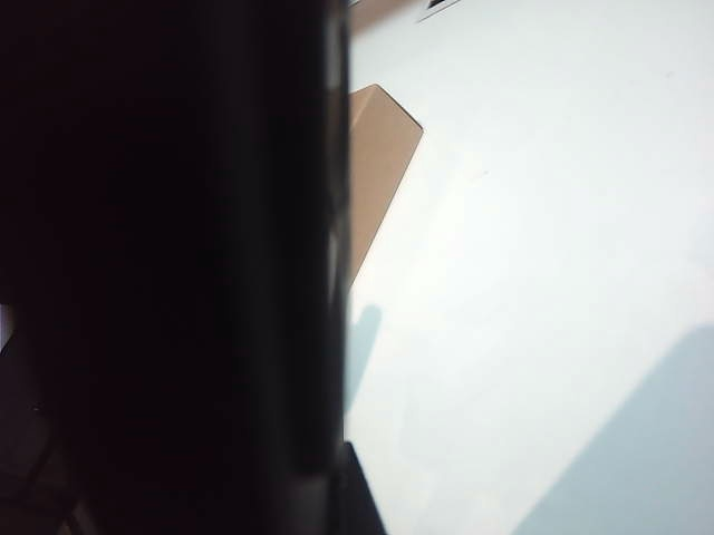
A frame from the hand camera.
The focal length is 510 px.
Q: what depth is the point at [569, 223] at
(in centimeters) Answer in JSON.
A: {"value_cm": 29.9}
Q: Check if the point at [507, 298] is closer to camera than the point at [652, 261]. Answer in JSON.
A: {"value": false}
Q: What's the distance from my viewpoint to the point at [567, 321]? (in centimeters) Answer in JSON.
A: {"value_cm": 26.8}
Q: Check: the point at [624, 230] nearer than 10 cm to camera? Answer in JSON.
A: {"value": false}
